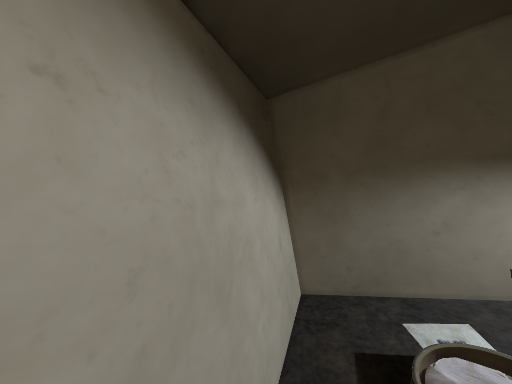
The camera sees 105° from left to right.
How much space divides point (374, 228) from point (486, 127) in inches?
49.43

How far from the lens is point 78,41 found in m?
0.533

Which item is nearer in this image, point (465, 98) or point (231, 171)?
point (231, 171)

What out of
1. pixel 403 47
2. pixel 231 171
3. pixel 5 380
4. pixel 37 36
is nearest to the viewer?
pixel 5 380

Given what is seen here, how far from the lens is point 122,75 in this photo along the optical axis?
2.097 feet

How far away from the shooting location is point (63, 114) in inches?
18.74

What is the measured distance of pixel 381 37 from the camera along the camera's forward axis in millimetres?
1598

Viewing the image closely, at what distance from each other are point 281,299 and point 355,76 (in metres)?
2.288

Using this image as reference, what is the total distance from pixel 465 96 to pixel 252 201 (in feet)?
6.877

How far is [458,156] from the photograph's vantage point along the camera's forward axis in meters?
1.778

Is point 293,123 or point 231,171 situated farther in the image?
point 293,123

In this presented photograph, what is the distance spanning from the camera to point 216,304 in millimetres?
893

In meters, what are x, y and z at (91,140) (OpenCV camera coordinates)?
(-0.439, -0.137, 0.524)

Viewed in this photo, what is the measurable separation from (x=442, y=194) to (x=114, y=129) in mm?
2515

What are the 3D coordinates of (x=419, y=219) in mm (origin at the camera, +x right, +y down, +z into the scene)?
(1598, 269, 1920)

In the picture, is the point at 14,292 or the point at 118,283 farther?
the point at 118,283

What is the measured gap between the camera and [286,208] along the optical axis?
2.384 meters

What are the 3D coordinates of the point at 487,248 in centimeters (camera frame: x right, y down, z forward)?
(207.2, 50.6, 175.9)

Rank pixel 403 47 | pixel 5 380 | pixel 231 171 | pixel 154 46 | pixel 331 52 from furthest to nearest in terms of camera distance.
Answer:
pixel 403 47
pixel 331 52
pixel 231 171
pixel 154 46
pixel 5 380

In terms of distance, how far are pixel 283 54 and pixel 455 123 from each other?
1.658 metres

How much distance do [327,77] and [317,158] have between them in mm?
853

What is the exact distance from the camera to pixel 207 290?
85.2cm

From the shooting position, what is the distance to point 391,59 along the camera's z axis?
1.896m
